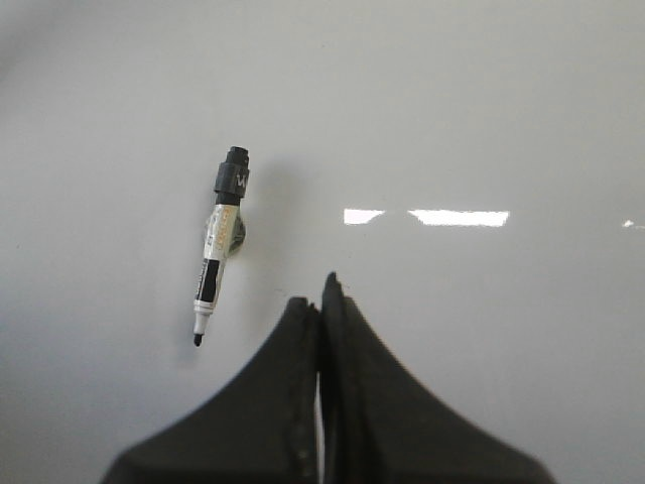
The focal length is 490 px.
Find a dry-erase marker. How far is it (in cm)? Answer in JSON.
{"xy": [219, 245], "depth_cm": 33.9}
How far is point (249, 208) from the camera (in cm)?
36.6
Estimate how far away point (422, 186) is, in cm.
36.9
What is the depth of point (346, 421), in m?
0.077
